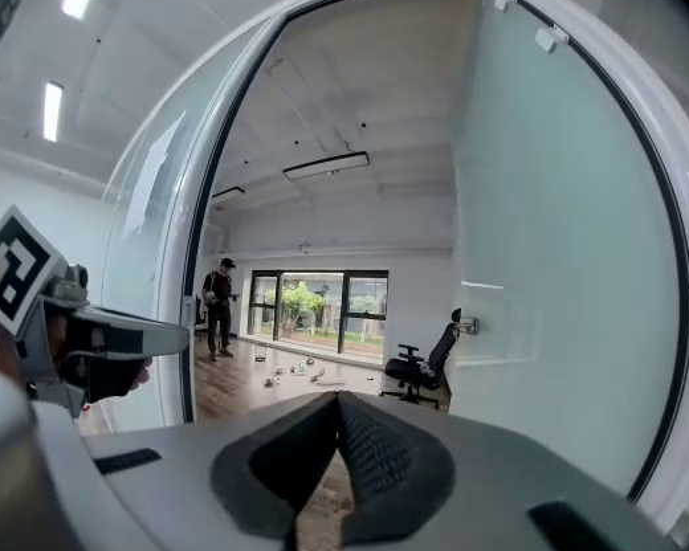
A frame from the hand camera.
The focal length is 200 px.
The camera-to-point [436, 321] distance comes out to 3.10m.
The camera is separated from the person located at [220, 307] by 3.33m.
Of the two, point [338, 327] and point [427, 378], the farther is point [338, 327].
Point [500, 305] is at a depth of 0.66m.
